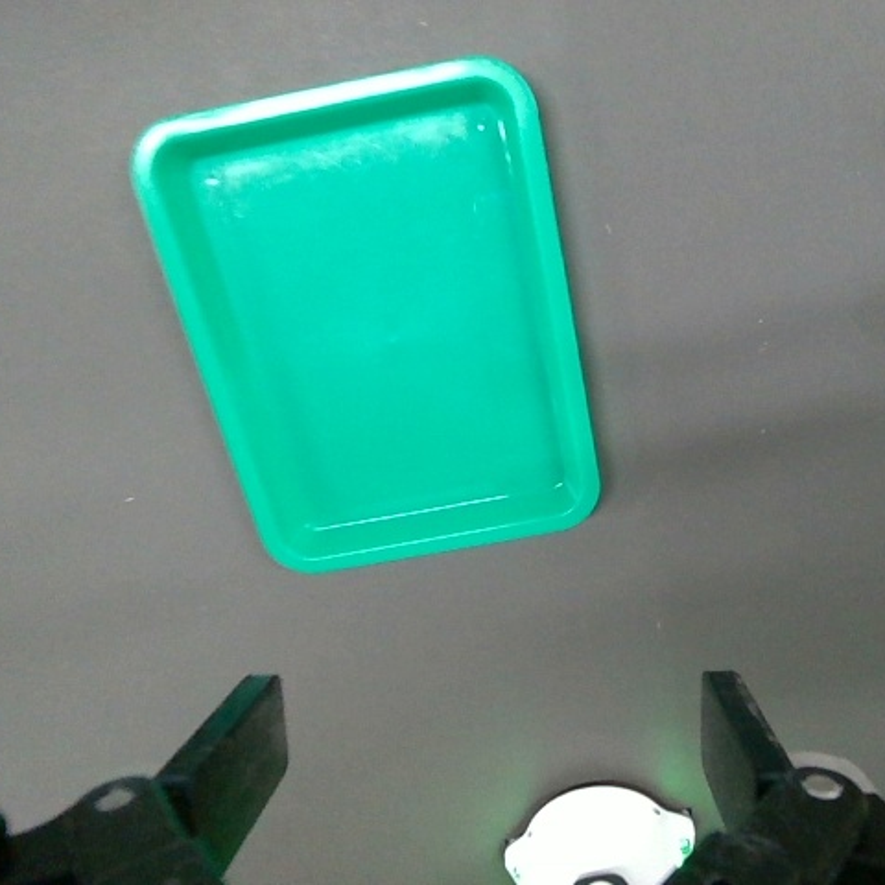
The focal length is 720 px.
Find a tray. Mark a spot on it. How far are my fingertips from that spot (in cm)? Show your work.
Where the fingertips would meet: at (495, 720), depth ≈ 16.4 cm
Tray: at (356, 235), depth ≈ 49.9 cm
Ahead = object depth - fingertip depth = 49.9 - 16.4 = 33.5 cm
Right of the fingertips ≈ -11.8 cm
Down from the fingertips ≈ -21.3 cm
Distance = √(ahead² + right² + down²) = √(33.5² + (-11.8)² + (-21.3)²) = 41.4 cm
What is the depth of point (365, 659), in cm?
62.3
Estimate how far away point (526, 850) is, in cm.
67.4
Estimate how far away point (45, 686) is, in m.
0.625
